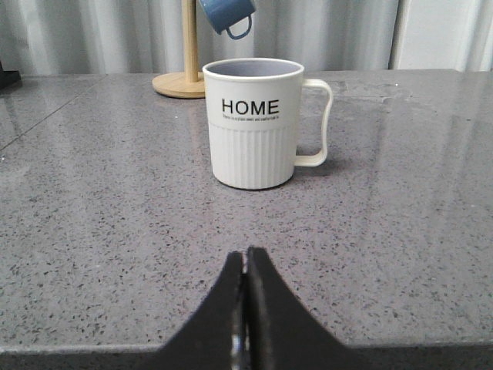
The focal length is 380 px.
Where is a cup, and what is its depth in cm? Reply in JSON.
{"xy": [253, 124], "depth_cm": 29.4}
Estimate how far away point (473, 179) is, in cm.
34.3
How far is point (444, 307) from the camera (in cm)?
20.9
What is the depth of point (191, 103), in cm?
55.7
